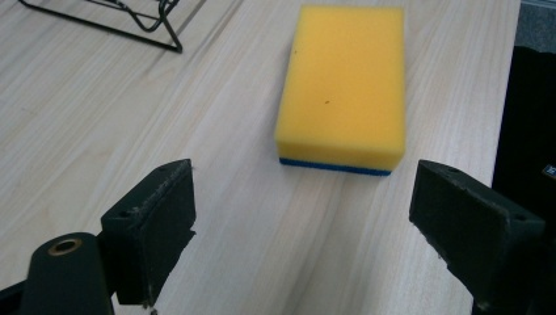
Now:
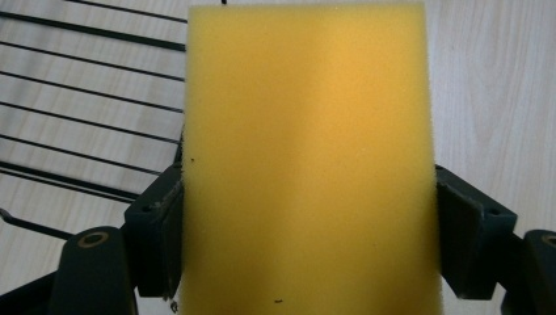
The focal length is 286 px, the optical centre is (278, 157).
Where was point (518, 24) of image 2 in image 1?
out of view
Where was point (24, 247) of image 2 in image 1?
[61, 63]
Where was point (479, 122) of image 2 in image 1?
[413, 22]
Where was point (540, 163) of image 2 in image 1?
[460, 50]
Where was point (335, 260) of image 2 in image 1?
out of view
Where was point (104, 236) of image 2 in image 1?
on the gripper
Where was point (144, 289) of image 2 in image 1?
on the gripper
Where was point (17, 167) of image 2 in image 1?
[78, 21]
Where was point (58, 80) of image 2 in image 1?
out of view
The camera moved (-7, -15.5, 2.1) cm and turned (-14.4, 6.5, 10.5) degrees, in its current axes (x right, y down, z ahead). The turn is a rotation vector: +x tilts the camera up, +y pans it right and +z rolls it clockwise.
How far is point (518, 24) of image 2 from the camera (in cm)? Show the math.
In image 1: out of view, so can't triangulate
Depth ≈ 18.9 cm
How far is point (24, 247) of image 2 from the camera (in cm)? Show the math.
In image 1: (61, 63)
Lens distortion: small
Without the rotation = (61, 63) rotated by (14.4, -6.5, -10.5) degrees = (-50, 15)
Disparity in y = 15 - 247 = -232 px
Pixels from centre = 15 - 157 = -142 px
Depth = (focal length * move down - pixels from centre * move ahead) / disparity = (286 * (-15.5) - (-142) * 2.1) / (-232) = (-4433 - (-298.2)) / (-232) = -4134.8 / (-232) = 17.8 cm
